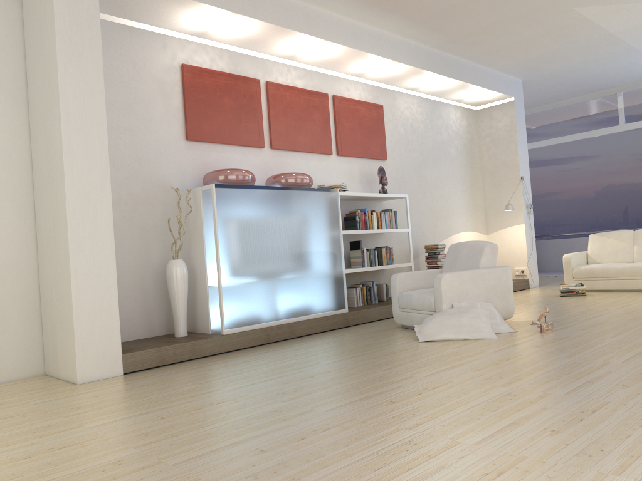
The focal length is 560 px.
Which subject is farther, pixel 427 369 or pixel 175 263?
pixel 175 263

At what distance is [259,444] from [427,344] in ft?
8.28

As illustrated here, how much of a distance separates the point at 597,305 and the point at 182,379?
16.0 ft

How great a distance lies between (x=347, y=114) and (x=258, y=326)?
3.38 m

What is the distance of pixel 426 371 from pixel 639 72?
854cm

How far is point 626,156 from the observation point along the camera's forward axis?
1522 cm

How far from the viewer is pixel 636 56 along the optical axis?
8750mm

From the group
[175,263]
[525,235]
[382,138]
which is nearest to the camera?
[175,263]

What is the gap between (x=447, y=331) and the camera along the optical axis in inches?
192

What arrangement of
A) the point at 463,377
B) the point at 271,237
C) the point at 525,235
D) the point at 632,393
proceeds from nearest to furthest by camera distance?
the point at 632,393 → the point at 463,377 → the point at 271,237 → the point at 525,235

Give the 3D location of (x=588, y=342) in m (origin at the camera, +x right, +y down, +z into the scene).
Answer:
(2.08, 0.79, 4.33)

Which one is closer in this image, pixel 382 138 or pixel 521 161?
pixel 382 138

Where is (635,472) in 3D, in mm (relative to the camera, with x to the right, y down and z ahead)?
(1095, 809, 1936)

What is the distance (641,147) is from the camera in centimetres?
1519

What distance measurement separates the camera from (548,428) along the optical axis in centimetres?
245

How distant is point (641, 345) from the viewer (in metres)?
4.07

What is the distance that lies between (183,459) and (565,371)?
7.78 ft

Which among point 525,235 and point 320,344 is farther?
point 525,235

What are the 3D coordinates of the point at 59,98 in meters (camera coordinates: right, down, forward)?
(-1.97, -1.07, 4.19)

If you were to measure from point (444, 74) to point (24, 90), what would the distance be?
5.46 m

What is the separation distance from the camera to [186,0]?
5064mm

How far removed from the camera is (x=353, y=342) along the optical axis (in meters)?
5.12

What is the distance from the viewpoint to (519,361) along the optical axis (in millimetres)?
3824
